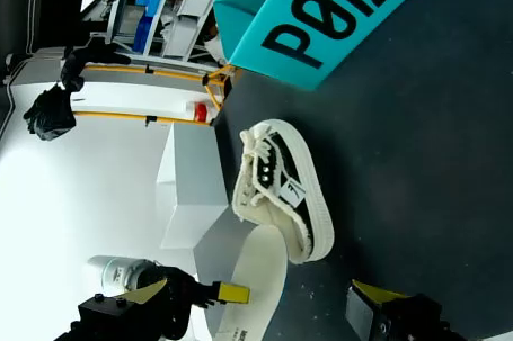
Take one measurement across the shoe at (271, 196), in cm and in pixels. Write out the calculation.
Actual span ~ 13.8 cm
Opposite edges: (233, 209), (318, 181)
Span in the image = sqrt((318 - 233)**2 + (209 - 181)**2) = 89 px
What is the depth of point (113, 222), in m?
1.514
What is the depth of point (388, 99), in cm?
24.7
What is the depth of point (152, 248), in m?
1.604
